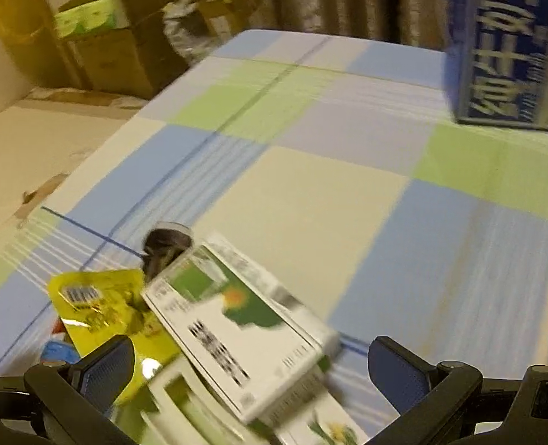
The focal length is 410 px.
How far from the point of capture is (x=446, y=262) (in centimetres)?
29.4

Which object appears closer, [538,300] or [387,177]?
[538,300]

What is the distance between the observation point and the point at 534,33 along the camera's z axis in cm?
30.5

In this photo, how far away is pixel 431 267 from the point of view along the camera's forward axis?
11.56 inches

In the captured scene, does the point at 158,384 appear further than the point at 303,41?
No

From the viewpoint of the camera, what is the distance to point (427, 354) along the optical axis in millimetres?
247

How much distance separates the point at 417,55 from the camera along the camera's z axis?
1.708ft

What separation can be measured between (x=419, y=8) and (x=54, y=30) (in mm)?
1207

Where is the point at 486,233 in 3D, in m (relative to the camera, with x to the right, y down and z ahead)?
(0.171, 0.007, 0.305)

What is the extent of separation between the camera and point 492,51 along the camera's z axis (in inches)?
13.13

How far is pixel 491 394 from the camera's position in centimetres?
7.7

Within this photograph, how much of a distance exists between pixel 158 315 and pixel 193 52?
3.203ft

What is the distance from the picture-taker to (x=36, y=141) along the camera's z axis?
109.9 cm

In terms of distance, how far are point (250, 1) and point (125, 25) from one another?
33.9cm

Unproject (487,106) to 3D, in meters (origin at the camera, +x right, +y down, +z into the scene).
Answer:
(0.221, -0.121, 0.379)

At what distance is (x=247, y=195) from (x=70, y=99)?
1150mm

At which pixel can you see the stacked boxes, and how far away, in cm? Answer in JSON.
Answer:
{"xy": [107, 13], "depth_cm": 92.8}

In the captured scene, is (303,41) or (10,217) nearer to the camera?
(303,41)
